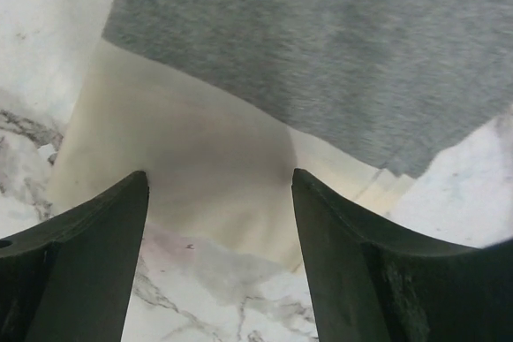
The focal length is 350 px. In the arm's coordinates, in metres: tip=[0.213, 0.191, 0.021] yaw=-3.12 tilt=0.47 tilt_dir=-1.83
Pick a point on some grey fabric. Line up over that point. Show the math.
Grey fabric: at (363, 28)
Going straight down, the gripper lands at: (216, 168)
Gap right in the picture: about 0.059 m
Gap up in the picture: about 0.059 m
Picture right, in the arm's axes = (cos(yaw), sin(yaw)) = (cos(-3.12), sin(-3.12)) = (-1.000, -0.022)
Picture up, in the arm's axes = (-sin(yaw), cos(yaw)) = (0.022, -1.000)
Move = gap right * picture right + gap up * picture up = 0.059 * (-1.000, -0.022) + 0.059 * (0.022, -1.000) = (-0.058, -0.060) m
Goal = tip + move = (0.213, 0.191) + (-0.058, -0.060) = (0.155, 0.131) m
Length of the move = sqrt((-0.058)^2 + (-0.060)^2) = 0.083 m
Already lined up (within 0.02 m)? 0.083 >= 0.02, so no
